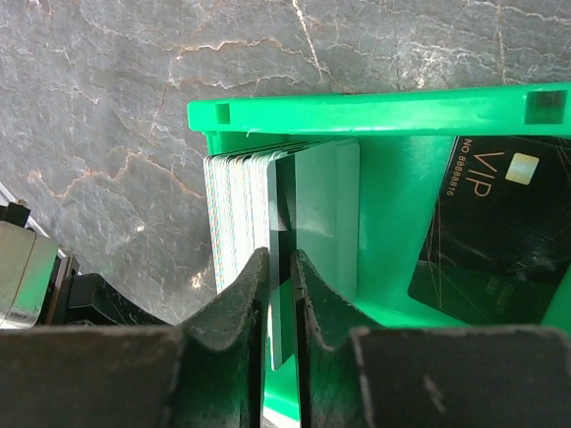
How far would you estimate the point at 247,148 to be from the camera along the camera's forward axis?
16.1cm

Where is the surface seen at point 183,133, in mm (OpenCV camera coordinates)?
(-67, -53, 253)

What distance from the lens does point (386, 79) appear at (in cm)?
17.1

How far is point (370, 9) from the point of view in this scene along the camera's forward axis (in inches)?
6.54

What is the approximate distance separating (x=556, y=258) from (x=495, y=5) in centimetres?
9.9

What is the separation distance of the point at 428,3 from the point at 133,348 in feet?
0.56

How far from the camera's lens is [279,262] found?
0.480 ft

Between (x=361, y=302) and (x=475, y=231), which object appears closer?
(x=475, y=231)

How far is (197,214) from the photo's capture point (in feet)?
0.88

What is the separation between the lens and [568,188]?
140 mm

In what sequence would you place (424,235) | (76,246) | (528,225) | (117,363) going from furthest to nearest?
(76,246)
(424,235)
(528,225)
(117,363)

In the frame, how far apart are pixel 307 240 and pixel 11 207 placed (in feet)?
0.41

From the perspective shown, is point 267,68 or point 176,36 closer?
point 267,68

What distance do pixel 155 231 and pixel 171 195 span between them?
0.04m

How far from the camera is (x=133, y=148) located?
288mm

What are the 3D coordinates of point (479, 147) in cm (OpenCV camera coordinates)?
(7.7, -2.7, 15.3)

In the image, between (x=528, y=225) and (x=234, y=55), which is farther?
(x=234, y=55)

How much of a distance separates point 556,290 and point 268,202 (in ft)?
0.40

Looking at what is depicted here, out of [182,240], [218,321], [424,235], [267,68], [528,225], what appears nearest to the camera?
[218,321]

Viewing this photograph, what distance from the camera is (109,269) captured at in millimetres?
361

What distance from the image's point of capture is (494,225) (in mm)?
158

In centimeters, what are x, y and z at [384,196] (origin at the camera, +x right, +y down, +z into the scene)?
(4.7, -0.8, 18.4)

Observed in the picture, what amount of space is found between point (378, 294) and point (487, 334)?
6.85 inches
